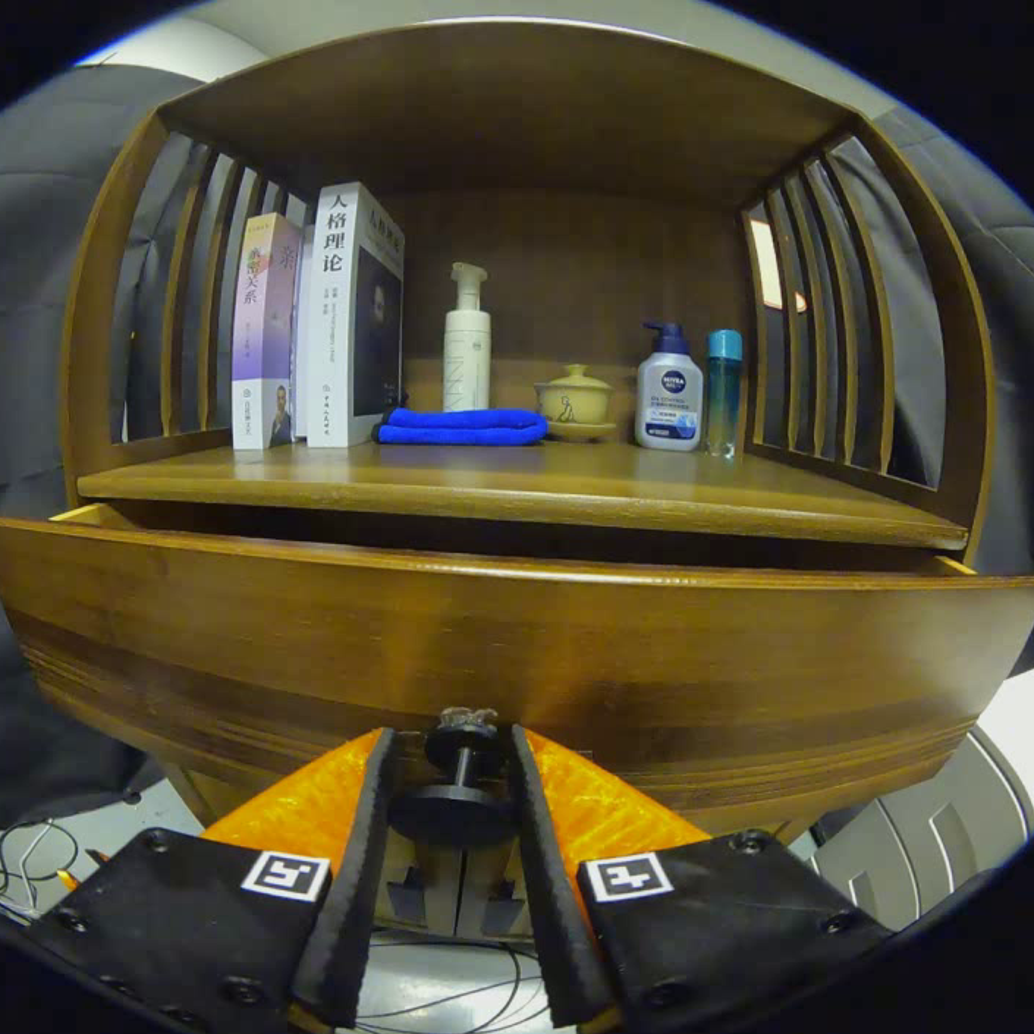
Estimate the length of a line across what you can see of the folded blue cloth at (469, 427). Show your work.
Real size ≈ 13.4 cm
Edge pixels: (379, 426), (546, 428)
Size in pixels = √((546 − 379)² + (428 − 426)²) = 167 px
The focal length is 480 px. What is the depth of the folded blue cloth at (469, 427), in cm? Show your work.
Depth = focal length × real size / size in pixels = 480 × 13.4 / 167 = 38.5 cm
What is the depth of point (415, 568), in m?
0.122
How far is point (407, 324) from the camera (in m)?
0.493
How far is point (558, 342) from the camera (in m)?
0.475
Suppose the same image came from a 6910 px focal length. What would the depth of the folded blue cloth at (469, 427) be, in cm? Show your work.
Depth = focal length × real size / size in pixels = 6910 × 13.4 / 167 = 554.5 cm
